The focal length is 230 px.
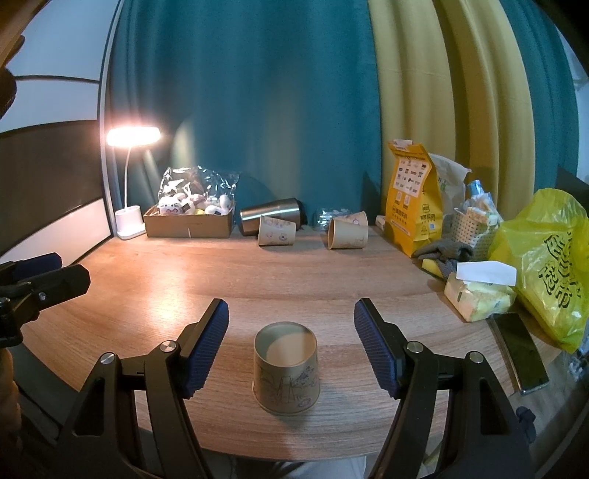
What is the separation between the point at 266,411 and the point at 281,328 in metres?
0.095

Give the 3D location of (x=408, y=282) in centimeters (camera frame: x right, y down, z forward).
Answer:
(22.2, 7.7, 38.9)

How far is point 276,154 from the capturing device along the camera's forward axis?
600mm

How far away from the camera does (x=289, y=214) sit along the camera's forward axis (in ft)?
1.891

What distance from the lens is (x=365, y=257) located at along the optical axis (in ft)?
1.602

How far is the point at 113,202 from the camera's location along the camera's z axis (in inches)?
22.12

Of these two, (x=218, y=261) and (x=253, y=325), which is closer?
(x=253, y=325)

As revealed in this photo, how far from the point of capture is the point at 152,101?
481mm

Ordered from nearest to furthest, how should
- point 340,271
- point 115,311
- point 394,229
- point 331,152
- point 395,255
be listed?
point 115,311
point 340,271
point 395,255
point 394,229
point 331,152

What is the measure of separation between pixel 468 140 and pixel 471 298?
55.8cm

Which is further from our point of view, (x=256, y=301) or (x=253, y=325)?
(x=256, y=301)

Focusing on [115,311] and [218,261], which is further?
[218,261]

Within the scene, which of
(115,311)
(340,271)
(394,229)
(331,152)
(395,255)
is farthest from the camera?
(331,152)

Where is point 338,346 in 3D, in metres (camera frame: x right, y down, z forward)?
(0.060, 0.134, 0.266)

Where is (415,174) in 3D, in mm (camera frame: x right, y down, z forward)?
(280, -152, 446)

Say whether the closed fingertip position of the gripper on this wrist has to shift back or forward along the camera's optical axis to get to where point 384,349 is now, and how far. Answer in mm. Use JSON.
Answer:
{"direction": "back", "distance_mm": 57}

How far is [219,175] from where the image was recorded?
603mm

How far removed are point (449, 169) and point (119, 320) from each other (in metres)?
0.757

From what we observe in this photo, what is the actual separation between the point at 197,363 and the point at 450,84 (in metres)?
0.814

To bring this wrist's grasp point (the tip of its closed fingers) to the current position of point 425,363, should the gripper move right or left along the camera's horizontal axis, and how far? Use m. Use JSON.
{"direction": "right", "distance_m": 0.045}

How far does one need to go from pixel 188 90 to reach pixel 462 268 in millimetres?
764

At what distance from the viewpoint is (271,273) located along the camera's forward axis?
430mm

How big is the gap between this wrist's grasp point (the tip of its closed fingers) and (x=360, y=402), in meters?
0.160

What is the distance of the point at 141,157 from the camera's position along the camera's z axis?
537 mm

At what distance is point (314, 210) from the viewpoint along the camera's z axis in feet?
2.175

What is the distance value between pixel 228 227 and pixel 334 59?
21.69 inches

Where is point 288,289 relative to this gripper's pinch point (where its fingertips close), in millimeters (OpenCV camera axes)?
(-7, 45, 254)
